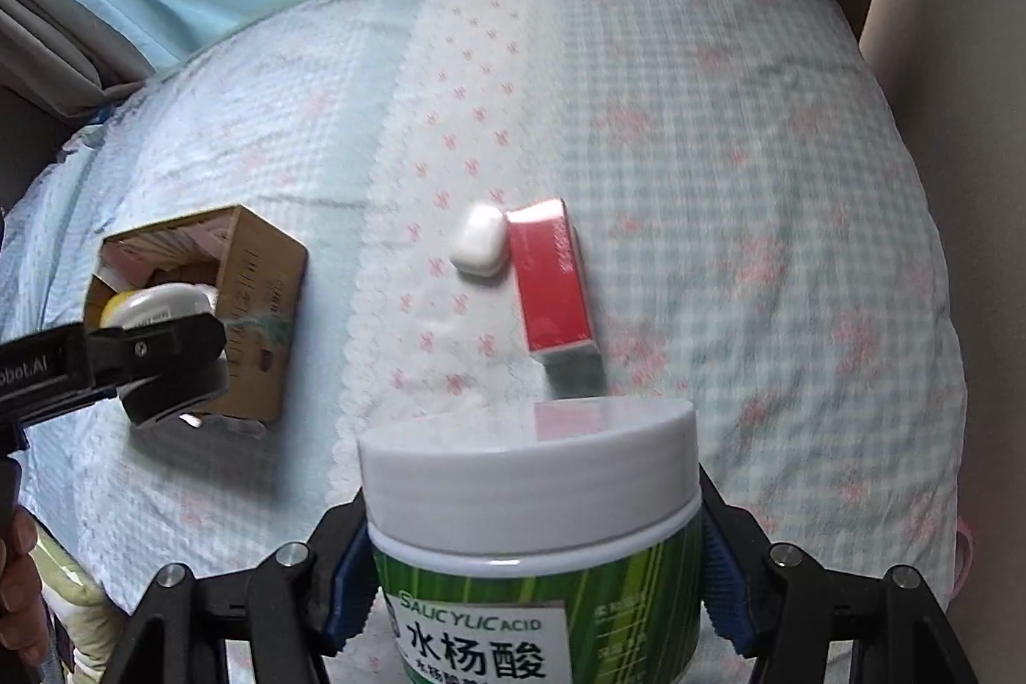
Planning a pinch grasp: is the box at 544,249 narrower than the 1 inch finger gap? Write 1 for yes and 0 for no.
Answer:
0
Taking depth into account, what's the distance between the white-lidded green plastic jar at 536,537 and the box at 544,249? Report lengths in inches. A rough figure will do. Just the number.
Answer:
10
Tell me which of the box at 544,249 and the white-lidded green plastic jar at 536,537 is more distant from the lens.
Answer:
box
